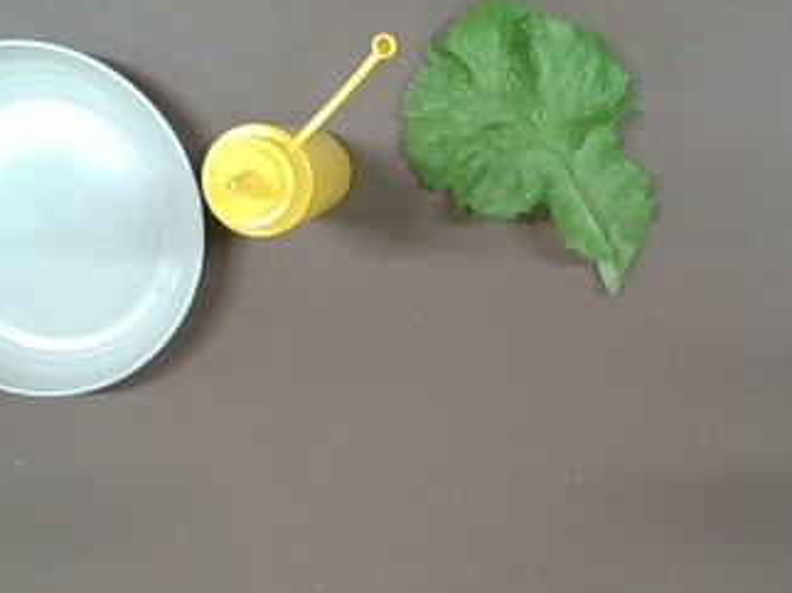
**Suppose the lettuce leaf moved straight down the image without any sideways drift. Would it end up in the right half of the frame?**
yes

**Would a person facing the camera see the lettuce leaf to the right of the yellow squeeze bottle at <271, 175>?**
no

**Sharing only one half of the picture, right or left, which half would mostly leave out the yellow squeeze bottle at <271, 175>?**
right

